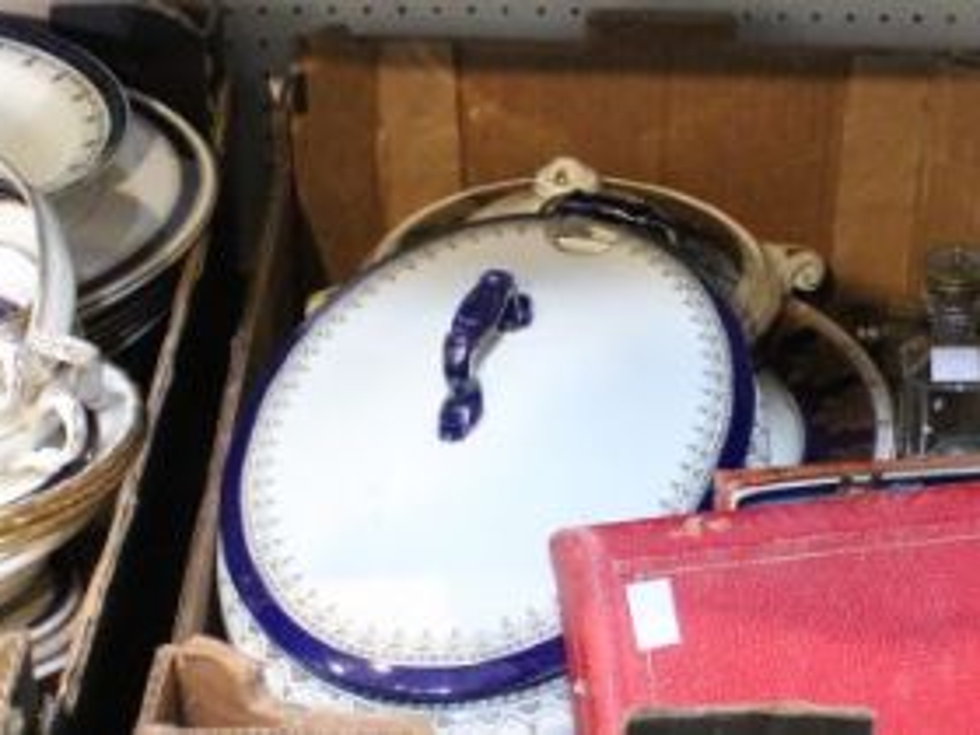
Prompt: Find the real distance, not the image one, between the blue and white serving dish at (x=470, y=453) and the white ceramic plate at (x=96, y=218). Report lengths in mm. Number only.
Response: 258

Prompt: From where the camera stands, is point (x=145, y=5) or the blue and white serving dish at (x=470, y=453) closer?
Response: blue and white serving dish at (x=470, y=453)

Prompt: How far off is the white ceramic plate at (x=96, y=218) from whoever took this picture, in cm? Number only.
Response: 150.6

